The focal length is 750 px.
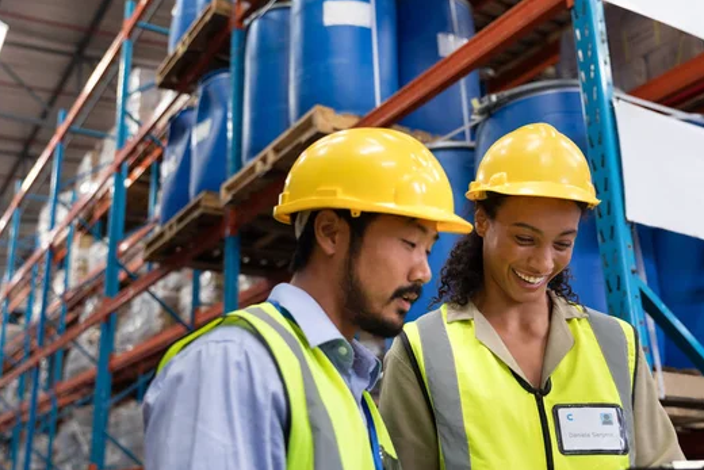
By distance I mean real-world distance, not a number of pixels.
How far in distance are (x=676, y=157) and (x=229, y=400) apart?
222 centimetres

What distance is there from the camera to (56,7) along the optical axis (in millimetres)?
12606

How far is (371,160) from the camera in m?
1.51

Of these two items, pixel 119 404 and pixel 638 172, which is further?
pixel 119 404

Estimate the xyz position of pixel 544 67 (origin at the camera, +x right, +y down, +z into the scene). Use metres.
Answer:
(1.37, -1.19, 5.38)

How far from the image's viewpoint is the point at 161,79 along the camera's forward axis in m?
6.54

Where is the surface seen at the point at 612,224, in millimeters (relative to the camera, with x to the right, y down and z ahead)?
(872, -36, 2535)

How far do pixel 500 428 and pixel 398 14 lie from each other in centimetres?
313

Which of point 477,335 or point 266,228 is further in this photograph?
point 266,228

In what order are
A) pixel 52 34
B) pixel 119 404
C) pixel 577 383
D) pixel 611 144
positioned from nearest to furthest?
pixel 577 383, pixel 611 144, pixel 119 404, pixel 52 34

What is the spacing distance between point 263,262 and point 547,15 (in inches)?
161

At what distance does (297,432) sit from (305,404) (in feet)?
0.16

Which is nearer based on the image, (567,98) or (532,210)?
(532,210)

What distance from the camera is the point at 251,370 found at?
3.58 feet

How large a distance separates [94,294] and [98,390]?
3531 mm

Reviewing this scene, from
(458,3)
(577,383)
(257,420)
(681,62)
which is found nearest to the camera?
(257,420)

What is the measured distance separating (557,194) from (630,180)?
781mm

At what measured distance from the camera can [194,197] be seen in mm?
5637

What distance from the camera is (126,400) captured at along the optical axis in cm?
1108

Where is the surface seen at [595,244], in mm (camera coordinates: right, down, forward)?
(909, 35, 2834)

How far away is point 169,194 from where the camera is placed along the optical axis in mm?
6258

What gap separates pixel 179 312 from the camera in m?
8.10

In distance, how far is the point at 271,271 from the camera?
6617 millimetres
